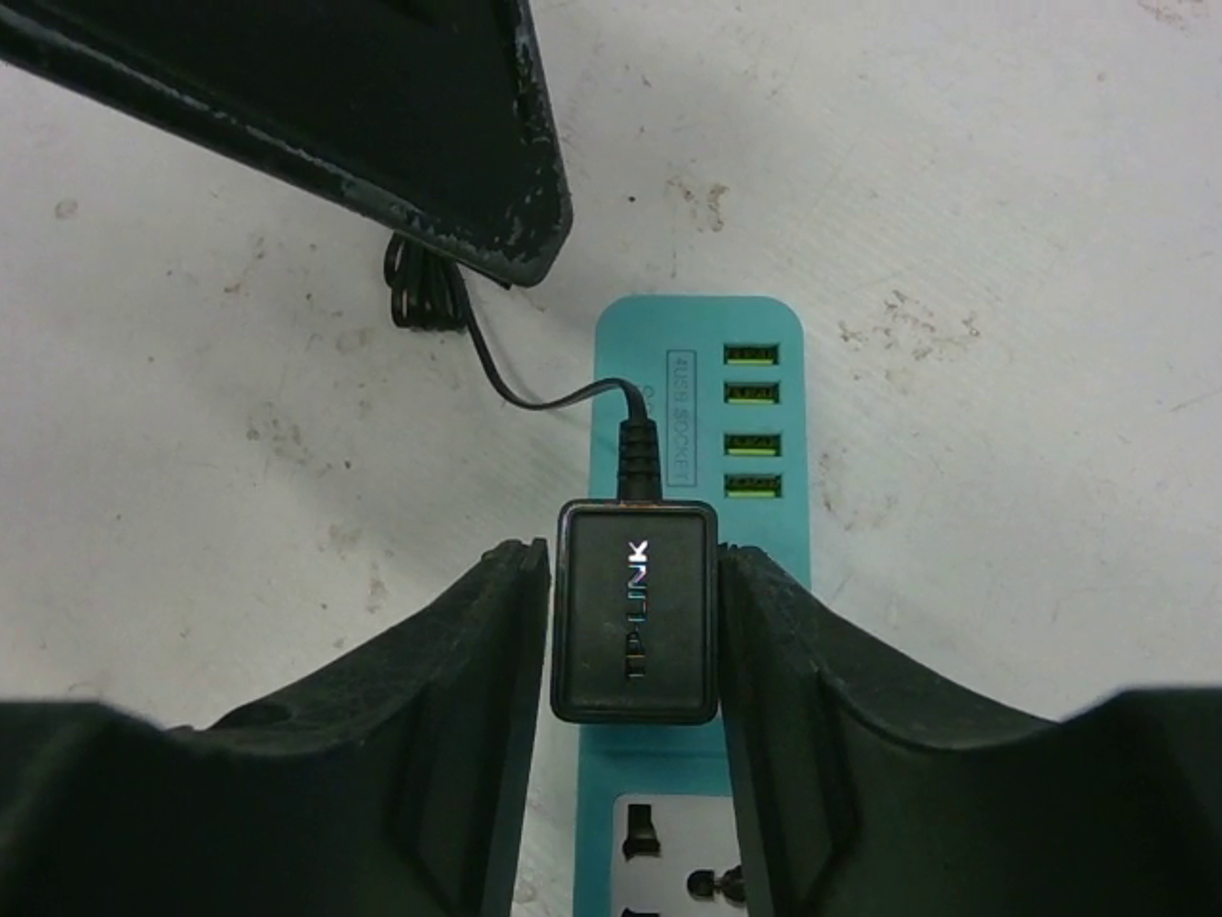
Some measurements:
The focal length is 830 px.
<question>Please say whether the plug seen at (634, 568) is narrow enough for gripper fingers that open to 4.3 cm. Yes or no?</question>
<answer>yes</answer>
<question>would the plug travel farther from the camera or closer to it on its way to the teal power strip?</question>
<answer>farther</answer>
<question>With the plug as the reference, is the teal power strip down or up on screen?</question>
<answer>up</answer>
